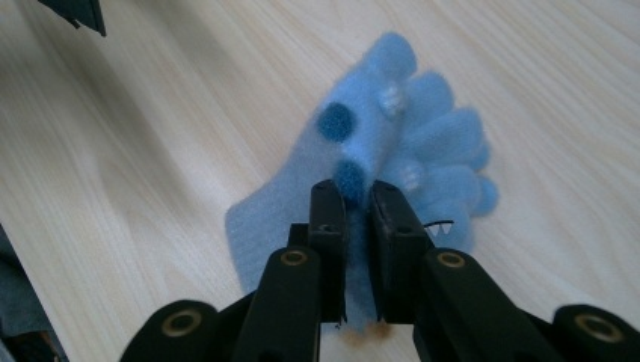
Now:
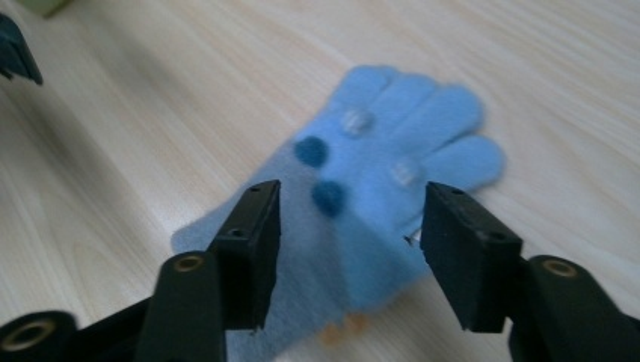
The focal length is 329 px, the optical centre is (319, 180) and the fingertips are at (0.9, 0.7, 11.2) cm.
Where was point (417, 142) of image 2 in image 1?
[428, 154]
